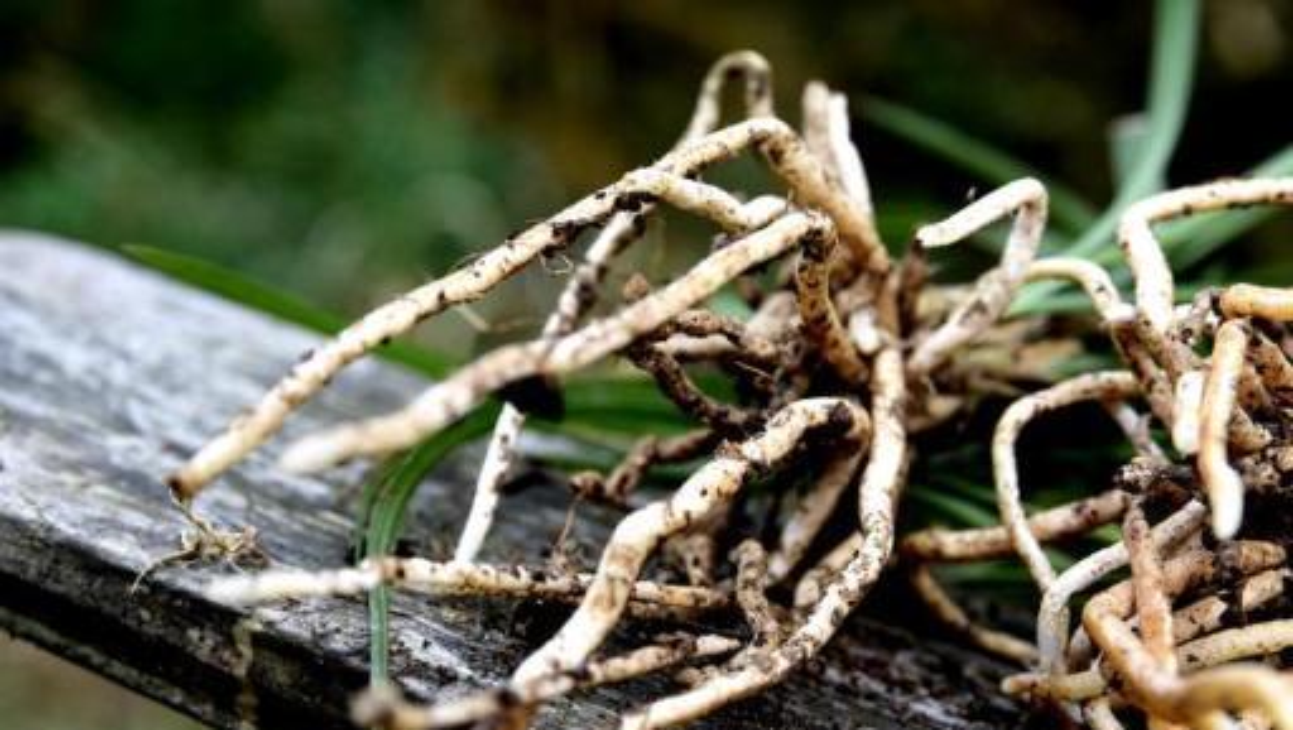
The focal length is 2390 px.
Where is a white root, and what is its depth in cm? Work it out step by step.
Location: (513, 261)
Opposite edges: (170, 478), (811, 155)
Size in the image = √((811 − 170)² + (478 − 155)²) = 718 px
Physical size ≈ 9.3 cm
Depth = focal length × physical size / size in the image = 2390 × 9.3 / 718 = 31.0 cm
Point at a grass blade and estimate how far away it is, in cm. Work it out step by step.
Location: (395, 511)
Opposite edges: (369, 678), (478, 410)
Size in the image = √((478 − 369)² + (678 − 410)²) = 289 px
Physical size ≈ 4.5 cm
Depth = focal length × physical size / size in the image = 2390 × 4.5 / 289 = 37.2 cm
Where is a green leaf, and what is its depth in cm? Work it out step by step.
Location: (274, 301)
Opposite edges: (125, 246), (450, 370)
Size in the image = √((450 − 125)² + (370 − 246)²) = 348 px
Physical size ≈ 6.3 cm
Depth = focal length × physical size / size in the image = 2390 × 6.3 / 348 = 43.3 cm
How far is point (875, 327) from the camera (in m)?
0.379
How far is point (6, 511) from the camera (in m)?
0.355
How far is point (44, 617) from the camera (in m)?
0.348
